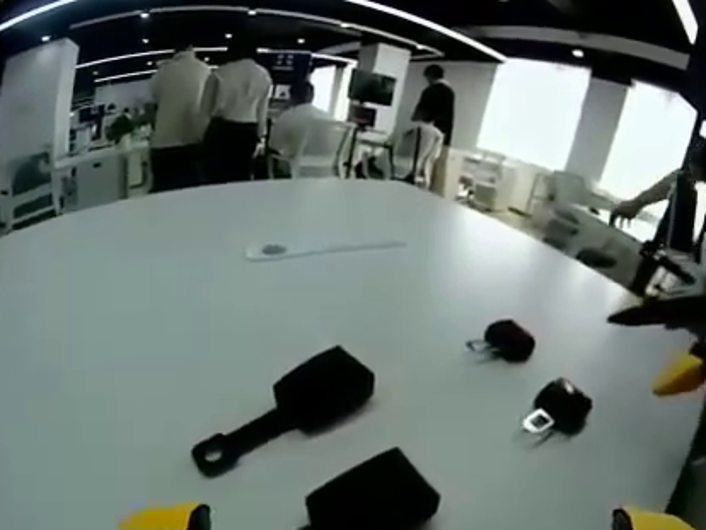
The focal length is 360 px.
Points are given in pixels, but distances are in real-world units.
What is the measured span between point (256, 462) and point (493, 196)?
14.642 ft

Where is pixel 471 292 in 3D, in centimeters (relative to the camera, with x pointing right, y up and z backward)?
(17.9, -3.9, -52.6)

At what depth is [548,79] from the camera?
14.290 feet

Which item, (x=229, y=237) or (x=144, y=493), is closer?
(x=144, y=493)

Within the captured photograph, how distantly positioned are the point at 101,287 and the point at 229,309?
0.223 metres

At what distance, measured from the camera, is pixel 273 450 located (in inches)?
9.41

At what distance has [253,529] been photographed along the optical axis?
178mm

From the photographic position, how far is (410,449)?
25.2cm

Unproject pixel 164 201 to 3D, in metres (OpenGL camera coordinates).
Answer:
(-0.478, 0.178, -0.823)

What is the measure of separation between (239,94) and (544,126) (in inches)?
168.74

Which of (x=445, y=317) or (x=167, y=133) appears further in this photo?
(x=167, y=133)

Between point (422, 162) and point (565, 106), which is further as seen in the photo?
point (565, 106)

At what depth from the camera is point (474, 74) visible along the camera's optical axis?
5354 mm

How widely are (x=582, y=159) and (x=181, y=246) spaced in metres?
5.120

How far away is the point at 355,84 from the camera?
12.620ft

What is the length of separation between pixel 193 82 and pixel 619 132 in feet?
15.802

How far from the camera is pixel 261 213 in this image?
2.489ft

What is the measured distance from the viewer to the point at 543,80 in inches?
174.48

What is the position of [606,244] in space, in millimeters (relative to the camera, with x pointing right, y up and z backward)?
(1723, 223, -2062)

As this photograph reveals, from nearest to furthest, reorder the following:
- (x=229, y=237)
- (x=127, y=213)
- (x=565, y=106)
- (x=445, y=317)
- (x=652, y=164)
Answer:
(x=445, y=317) → (x=229, y=237) → (x=127, y=213) → (x=652, y=164) → (x=565, y=106)

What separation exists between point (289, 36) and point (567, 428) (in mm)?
7368

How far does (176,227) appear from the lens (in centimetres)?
65.6

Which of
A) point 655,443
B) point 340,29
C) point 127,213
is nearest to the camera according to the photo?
point 655,443
